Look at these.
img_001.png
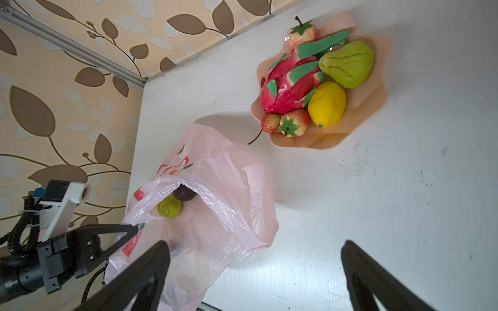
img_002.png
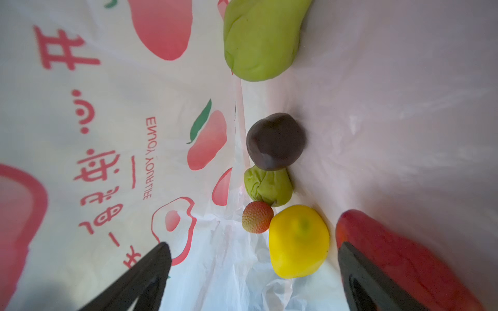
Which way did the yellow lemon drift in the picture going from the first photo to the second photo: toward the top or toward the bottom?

toward the bottom

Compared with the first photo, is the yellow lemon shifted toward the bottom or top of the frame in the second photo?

bottom

